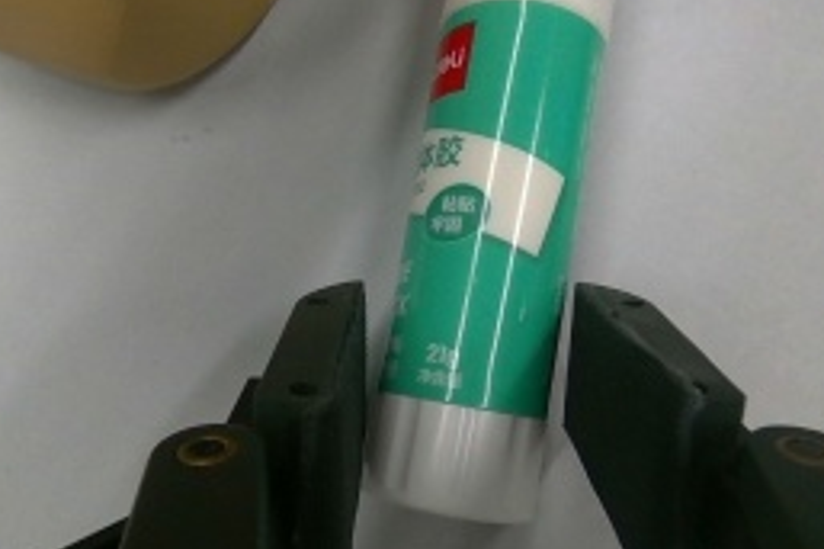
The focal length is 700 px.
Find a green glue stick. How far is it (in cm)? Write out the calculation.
Position in the image: (460, 431)
Edges: (411, 215), (573, 239)
Size in the image = √((573 − 411)² + (239 − 215)²) = 164 px
Actual size ≈ 2.2 cm
Distance = focal length × actual size ÷ size in the image = 700 × 2.2 ÷ 164 = 9.4 cm
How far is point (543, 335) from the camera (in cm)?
8.7
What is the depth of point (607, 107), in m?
0.120
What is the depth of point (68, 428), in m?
0.110
